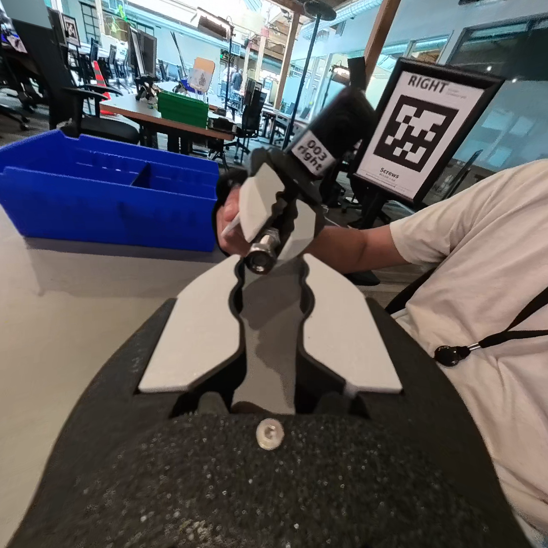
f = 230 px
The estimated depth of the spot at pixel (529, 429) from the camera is 29.0 centimeters.
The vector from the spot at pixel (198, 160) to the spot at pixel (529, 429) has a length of 67.7 centimeters.
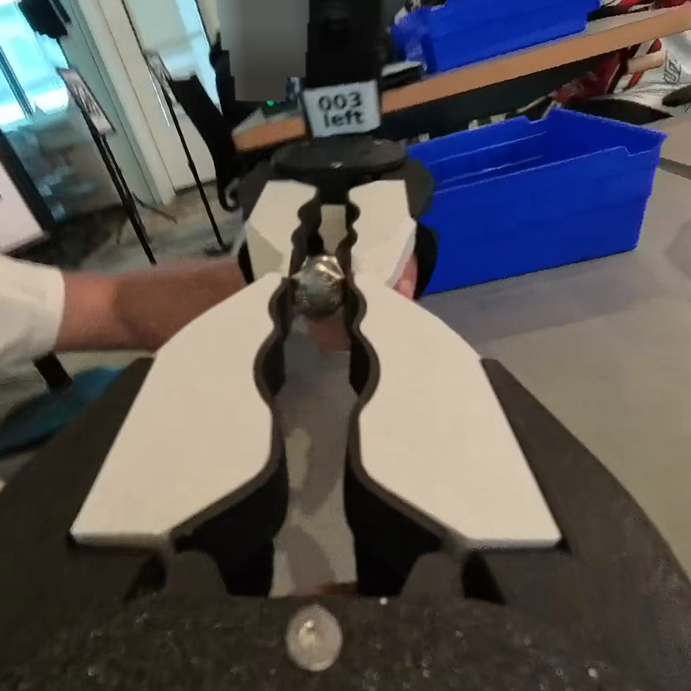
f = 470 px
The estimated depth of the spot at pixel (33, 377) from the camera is 197.7 centimeters.
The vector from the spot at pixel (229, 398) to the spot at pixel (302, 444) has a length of 24.9 centimeters.
